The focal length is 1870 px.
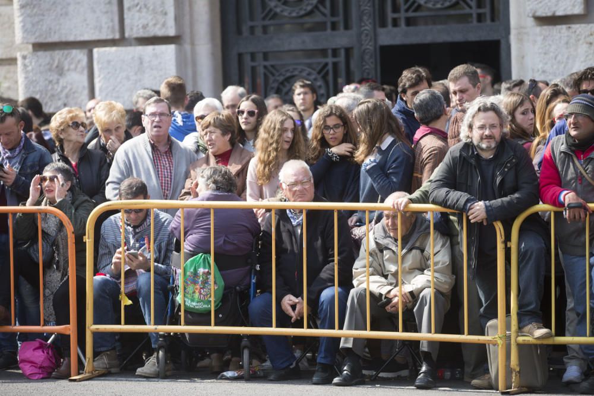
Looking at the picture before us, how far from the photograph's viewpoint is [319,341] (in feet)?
41.4

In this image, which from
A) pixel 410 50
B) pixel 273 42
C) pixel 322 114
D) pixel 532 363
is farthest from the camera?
pixel 410 50

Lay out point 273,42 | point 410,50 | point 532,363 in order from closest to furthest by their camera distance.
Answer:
point 532,363
point 273,42
point 410,50

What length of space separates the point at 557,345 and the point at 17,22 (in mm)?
9027

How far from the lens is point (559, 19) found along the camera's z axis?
17.5m

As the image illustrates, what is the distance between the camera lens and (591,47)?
17.2 metres

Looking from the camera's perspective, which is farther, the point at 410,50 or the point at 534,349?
the point at 410,50

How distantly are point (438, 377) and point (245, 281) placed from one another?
1.47 metres

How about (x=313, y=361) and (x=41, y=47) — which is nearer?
(x=313, y=361)

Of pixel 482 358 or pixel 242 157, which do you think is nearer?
pixel 482 358

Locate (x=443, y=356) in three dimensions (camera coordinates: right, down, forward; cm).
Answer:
(96, 104, 1227)

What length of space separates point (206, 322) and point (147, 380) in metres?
0.55

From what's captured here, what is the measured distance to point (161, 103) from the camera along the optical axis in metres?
14.6

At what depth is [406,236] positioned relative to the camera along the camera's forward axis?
12.1 metres

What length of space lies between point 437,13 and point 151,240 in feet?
22.1

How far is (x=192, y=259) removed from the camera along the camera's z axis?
1230cm

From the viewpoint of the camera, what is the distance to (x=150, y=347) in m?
13.2

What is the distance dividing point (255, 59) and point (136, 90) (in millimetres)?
1331

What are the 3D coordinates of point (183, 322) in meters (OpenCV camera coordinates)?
(-0.75, 0.82, 12.34)

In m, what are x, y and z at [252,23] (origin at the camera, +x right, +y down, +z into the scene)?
(-0.47, -1.82, 19.50)

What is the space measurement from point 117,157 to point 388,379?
11.0 ft

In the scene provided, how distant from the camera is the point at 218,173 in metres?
12.6

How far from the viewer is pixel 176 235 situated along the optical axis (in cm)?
1252
